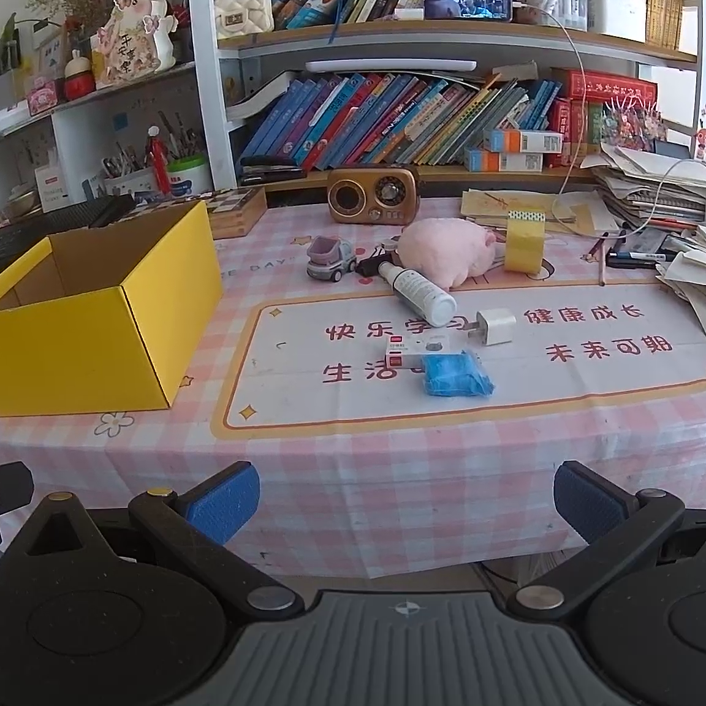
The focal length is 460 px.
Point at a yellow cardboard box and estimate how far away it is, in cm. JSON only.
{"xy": [96, 321], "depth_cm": 29.4}
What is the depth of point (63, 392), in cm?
33.0
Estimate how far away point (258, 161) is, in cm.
80.1
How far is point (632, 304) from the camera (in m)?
0.47
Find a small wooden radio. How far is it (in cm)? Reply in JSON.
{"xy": [375, 196], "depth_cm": 65.2}
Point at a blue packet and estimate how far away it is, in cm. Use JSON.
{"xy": [450, 373], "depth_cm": 35.5}
